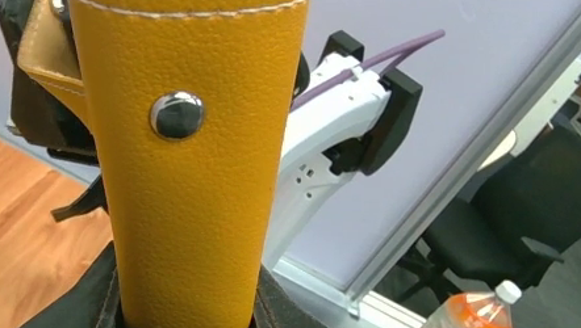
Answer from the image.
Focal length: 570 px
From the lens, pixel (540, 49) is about 32.5 in away.
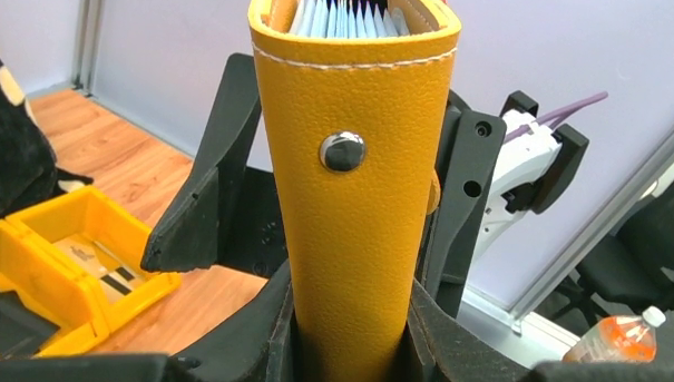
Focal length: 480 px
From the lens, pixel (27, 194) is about 25.1 in away.
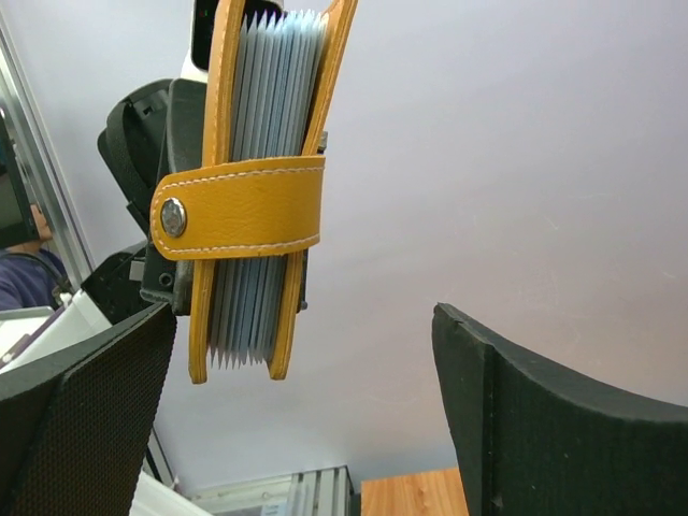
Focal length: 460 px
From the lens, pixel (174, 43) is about 23.2 in away.
